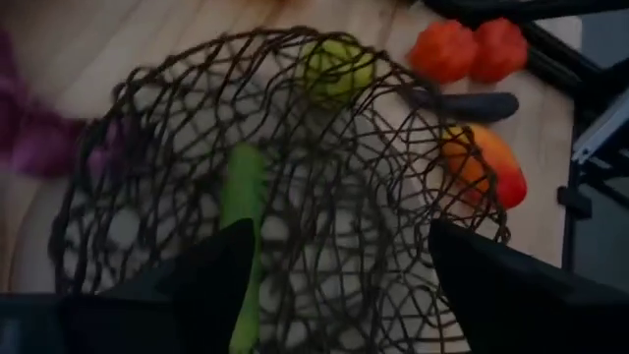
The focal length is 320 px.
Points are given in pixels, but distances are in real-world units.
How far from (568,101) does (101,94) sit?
25.56 inches

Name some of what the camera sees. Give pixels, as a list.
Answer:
- long green cucumber-like vegetable (242, 212)

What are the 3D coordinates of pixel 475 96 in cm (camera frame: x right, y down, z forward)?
(20.5, -10.7, 40.8)

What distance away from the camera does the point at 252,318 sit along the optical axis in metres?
0.246

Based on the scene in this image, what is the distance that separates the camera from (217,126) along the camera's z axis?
0.289m

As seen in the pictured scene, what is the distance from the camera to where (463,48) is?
15.34 inches

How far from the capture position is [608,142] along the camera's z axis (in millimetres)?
531

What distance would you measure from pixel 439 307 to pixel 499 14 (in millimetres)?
399

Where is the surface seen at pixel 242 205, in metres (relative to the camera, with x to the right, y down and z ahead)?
(-0.062, 0.021, 0.266)

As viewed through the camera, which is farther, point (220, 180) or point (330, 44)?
point (220, 180)

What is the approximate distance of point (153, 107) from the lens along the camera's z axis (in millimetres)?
219

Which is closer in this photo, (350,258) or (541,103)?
(350,258)

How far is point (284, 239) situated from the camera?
1.014 feet

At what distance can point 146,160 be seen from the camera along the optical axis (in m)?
0.246

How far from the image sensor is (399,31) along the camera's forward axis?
43.1 centimetres

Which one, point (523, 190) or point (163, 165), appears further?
point (523, 190)

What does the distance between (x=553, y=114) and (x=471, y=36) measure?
0.210 metres

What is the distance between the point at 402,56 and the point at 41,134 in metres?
0.391
